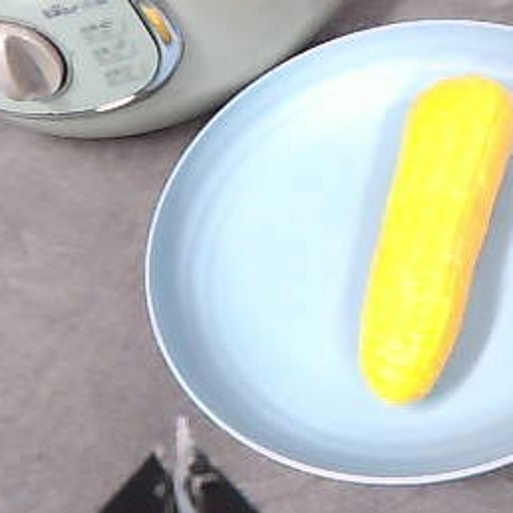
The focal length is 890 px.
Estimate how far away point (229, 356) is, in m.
0.36
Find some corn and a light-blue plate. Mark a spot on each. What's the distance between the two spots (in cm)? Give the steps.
Corn: at (462, 124), depth ≈ 33.1 cm
Light-blue plate: at (271, 207), depth ≈ 38.9 cm
Difference in the image plane ≈ 6.9 cm
Depth difference = 38.9 - 33.1 = 5.8 cm
Distance = √(difference in the image plane² + depth difference²) = √(6.9² + 5.8²) = 9.0 cm
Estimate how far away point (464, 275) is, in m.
0.32
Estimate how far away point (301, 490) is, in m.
0.33
